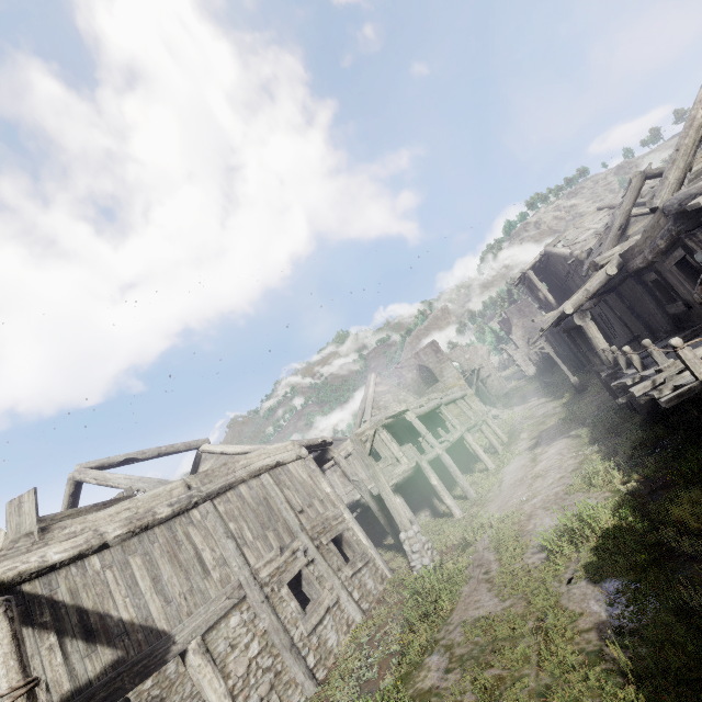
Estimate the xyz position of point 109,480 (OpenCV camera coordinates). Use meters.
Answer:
(-7.48, 4.02, 10.86)

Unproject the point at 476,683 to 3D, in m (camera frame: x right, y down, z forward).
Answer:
(1.84, 4.87, 5.14)

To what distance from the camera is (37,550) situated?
6.46 metres

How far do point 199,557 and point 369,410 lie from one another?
13372mm

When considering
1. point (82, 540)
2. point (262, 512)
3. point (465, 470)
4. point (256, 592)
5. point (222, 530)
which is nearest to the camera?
point (82, 540)

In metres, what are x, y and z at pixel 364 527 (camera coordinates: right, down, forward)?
(0.78, 9.99, 19.92)

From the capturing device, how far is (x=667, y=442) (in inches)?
383

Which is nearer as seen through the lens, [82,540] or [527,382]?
[82,540]

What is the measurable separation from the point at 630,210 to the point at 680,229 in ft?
34.3

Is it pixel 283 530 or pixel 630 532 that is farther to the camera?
pixel 283 530

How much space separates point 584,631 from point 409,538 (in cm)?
694

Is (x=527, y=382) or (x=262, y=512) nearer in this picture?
(x=262, y=512)

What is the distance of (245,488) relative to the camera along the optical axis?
1061 cm

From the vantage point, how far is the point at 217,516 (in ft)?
30.4

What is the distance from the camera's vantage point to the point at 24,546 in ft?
20.9

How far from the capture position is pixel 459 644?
620cm

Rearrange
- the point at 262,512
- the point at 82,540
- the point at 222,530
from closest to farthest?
1. the point at 82,540
2. the point at 222,530
3. the point at 262,512

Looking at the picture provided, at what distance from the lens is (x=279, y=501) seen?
11094mm

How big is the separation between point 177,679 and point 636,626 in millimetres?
17054

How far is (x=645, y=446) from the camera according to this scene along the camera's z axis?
407 inches

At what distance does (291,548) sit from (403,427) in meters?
12.7

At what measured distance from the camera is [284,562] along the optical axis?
9867 mm

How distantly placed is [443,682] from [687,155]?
12.0 m
